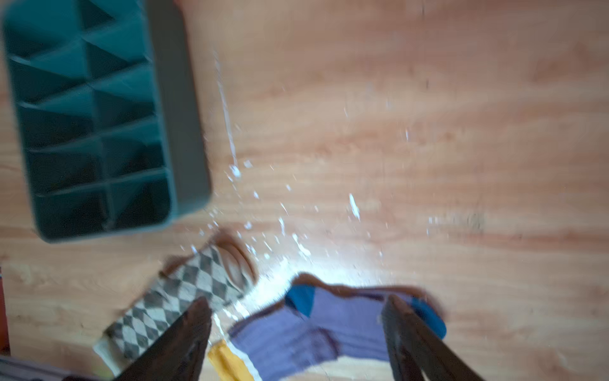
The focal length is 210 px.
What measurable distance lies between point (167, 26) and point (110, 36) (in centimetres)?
8.1

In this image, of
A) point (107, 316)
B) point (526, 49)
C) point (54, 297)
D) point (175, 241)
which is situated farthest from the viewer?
point (54, 297)

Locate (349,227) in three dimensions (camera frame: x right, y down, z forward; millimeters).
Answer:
(67, 53, 282)

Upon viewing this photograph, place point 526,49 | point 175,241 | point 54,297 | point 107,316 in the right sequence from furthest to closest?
point 54,297 → point 107,316 → point 175,241 → point 526,49

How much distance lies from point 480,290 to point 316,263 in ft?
0.639

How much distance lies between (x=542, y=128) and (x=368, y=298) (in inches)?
10.26

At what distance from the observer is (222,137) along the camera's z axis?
31.5 cm

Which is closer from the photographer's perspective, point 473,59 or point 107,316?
point 473,59

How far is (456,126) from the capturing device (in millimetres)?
246

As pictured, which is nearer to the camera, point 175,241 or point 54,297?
point 175,241

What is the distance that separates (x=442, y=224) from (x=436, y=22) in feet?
0.719

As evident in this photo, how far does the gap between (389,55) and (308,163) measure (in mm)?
156

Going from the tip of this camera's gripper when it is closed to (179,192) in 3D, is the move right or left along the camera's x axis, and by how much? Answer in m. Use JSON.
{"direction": "left", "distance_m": 0.136}

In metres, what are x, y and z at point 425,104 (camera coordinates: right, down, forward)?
(0.150, -0.088, 0.252)

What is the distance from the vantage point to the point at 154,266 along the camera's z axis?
0.361 meters

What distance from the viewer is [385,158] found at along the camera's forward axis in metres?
0.266

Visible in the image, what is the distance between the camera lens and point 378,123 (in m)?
0.265

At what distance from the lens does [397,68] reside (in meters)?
0.256

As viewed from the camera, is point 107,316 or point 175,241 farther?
point 107,316

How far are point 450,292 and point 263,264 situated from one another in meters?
0.244

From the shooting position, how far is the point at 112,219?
0.924 ft

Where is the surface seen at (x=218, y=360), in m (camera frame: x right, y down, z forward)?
(-0.123, 0.254, 0.329)

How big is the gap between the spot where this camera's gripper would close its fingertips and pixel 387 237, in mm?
211

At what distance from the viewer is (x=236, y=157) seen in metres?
0.312

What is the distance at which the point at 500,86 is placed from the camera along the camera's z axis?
0.768ft

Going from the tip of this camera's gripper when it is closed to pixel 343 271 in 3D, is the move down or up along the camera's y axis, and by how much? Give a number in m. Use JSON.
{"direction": "down", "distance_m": 0.059}

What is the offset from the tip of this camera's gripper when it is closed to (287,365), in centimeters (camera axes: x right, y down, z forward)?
(-1.3, 18.9, 20.7)
